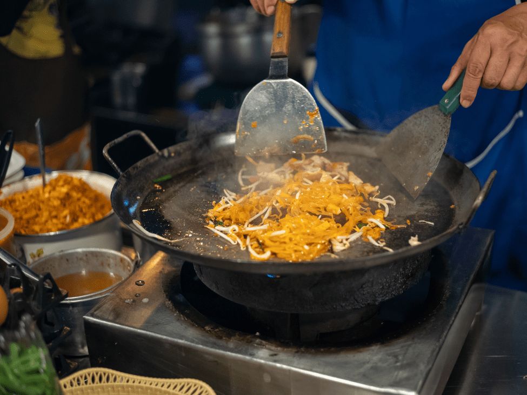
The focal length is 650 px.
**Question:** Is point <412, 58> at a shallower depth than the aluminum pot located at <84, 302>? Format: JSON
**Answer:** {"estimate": false}

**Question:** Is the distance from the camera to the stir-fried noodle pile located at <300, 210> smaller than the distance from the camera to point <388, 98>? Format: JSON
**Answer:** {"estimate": true}

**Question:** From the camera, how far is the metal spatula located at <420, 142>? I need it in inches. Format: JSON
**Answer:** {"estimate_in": 37.9}

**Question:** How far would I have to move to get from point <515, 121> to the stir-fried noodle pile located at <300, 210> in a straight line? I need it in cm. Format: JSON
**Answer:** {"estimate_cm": 53.0}

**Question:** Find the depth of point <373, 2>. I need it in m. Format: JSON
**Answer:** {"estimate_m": 1.217}

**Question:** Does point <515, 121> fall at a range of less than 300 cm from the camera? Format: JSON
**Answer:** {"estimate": true}

